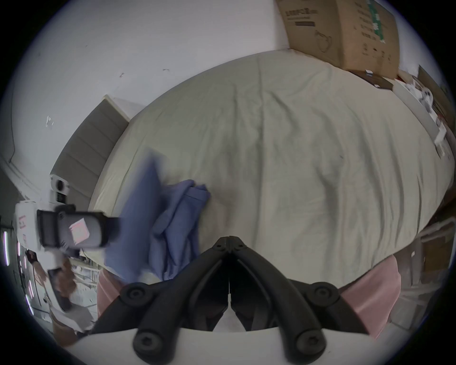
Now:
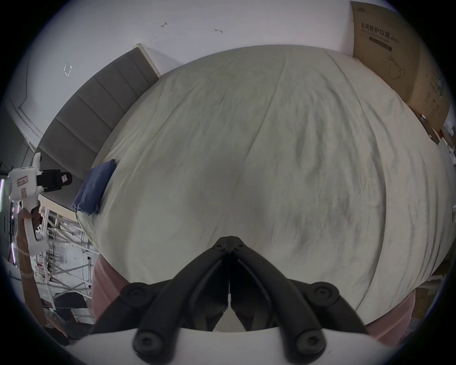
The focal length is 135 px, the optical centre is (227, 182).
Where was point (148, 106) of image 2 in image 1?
[121, 153]
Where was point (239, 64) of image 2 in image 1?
[177, 101]
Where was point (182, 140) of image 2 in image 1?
[138, 175]
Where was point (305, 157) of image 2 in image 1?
[194, 165]
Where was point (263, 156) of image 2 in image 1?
[172, 173]
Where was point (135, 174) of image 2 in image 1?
[116, 204]
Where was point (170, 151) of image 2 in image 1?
[132, 185]
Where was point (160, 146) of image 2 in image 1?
[128, 182]
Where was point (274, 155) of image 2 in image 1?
[178, 171]
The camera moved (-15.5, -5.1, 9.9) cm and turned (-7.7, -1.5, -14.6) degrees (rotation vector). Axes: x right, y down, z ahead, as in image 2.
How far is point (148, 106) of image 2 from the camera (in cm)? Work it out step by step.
Match in image 1: (121, 153)
Lens distortion: too large to triangulate
Depth ≈ 44.1 cm
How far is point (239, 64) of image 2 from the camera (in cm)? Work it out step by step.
Match in image 1: (177, 101)
Lens distortion: too large to triangulate
Depth ≈ 38.8 cm
